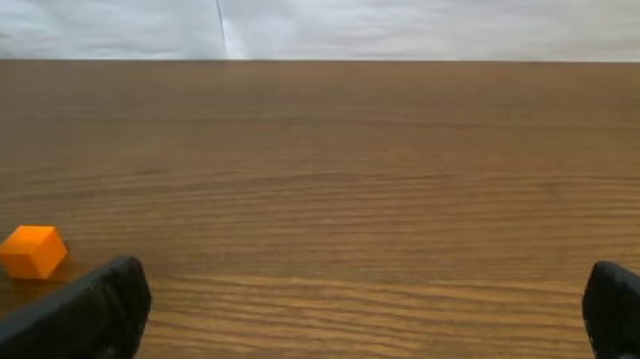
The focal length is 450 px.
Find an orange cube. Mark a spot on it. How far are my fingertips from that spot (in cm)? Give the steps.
Where the fingertips would meet: pixel (365, 284), depth ≈ 9.9 cm
Orange cube: pixel (31, 250), depth ≈ 30.8 cm
Forward = object depth − fingertip depth = 30.8 − 9.9 = 20.9 cm
Right of the fingertips ≈ -22.9 cm
Down from the fingertips ≈ 4.2 cm
Total distance = √(forward² + right² + down²) = √(20.9² + (-22.9)² + 4.2²) = 31.3 cm
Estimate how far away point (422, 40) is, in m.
0.620
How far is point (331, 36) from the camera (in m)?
0.622
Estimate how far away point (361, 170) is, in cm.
42.4
